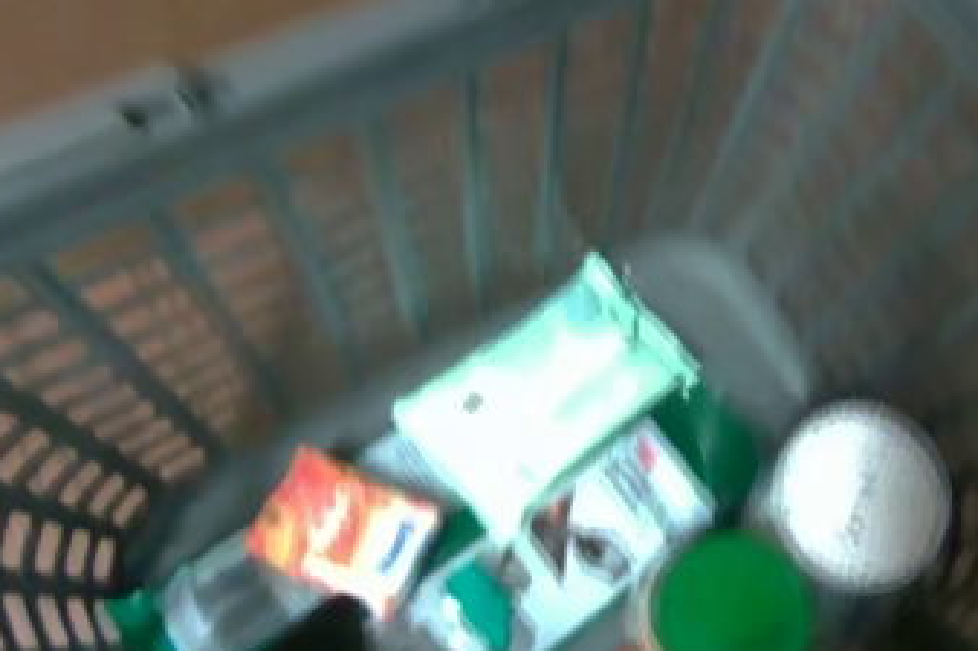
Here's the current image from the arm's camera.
<question>Give me the depth of the red packet @ (x=339, y=530).
Options: 423 millimetres | 763 millimetres | 235 millimetres | 130 millimetres</question>
<answer>423 millimetres</answer>
<question>What's the span of the red packet @ (x=339, y=530) along its longest direction?
Options: 111 millimetres | 32 millimetres | 73 millimetres | 48 millimetres</question>
<answer>73 millimetres</answer>
<question>How wide is the red packet @ (x=339, y=530), for grasping purposes?
Options: 25 millimetres | 99 millimetres | 50 millimetres</question>
<answer>50 millimetres</answer>
<question>In this picture, how far from the camera is the ribbed green lid?
Options: 247 millimetres | 392 millimetres</question>
<answer>392 millimetres</answer>
<question>From the red packet @ (x=339, y=530), how far is the ribbed green lid @ (x=733, y=600)?
Options: 107 millimetres | 178 millimetres</question>
<answer>178 millimetres</answer>
